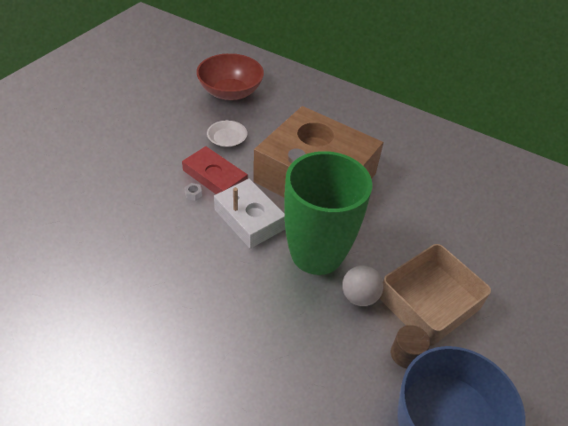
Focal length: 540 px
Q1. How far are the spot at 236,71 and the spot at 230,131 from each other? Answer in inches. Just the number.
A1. 5.3

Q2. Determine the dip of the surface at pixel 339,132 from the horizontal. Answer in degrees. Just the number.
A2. 0

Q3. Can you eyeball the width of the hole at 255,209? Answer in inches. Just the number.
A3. 0.9

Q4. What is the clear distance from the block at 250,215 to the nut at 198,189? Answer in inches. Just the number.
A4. 1.1

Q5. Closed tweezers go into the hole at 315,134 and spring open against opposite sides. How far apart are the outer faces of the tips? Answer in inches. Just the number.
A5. 1.8

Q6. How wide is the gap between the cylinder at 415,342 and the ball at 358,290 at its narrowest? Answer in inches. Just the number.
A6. 1.6

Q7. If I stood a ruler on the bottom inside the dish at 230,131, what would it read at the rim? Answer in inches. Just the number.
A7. 0.3

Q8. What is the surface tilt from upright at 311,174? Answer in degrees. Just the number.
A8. 1

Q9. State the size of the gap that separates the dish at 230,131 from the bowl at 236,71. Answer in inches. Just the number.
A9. 1.6

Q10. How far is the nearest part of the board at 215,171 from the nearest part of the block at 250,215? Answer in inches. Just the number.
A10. 0.2

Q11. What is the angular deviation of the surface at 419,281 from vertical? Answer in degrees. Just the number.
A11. 90

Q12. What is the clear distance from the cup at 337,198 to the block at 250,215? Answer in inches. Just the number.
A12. 0.6

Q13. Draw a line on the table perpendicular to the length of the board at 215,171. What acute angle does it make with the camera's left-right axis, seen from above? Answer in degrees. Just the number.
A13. 52

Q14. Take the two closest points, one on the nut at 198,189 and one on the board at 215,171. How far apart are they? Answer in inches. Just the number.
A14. 0.3

